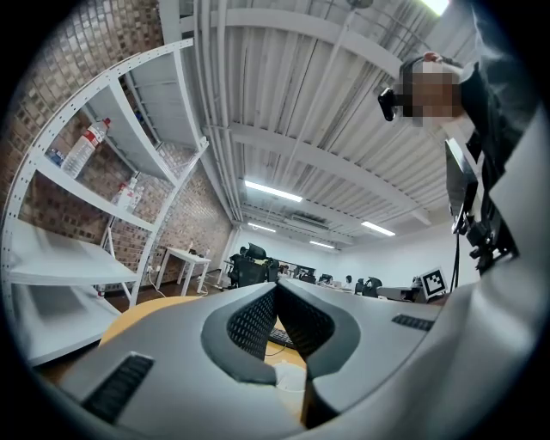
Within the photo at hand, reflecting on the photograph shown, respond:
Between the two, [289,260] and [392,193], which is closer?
[392,193]

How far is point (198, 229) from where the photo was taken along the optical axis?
259.7cm

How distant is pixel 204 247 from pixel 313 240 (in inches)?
139.29

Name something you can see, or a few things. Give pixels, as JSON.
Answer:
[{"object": "cup", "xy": [288, 378]}]

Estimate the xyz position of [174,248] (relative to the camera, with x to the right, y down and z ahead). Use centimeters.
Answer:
(-171.9, 49.6, 184.0)

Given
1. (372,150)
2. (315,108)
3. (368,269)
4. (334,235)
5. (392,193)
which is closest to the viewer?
(315,108)

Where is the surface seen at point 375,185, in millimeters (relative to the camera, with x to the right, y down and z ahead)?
(1731, -600, 1902)

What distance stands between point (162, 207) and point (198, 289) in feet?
6.609

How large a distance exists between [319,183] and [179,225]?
2811 mm

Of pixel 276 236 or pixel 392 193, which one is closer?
pixel 392 193

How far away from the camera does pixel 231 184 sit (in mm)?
2895

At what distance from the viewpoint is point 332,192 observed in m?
2.781

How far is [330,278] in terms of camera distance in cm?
382.2

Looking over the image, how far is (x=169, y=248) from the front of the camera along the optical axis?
1684mm

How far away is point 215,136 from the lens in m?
1.608

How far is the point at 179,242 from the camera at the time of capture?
6.565 ft

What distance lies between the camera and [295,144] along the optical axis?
160.1cm

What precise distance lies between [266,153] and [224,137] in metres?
0.838
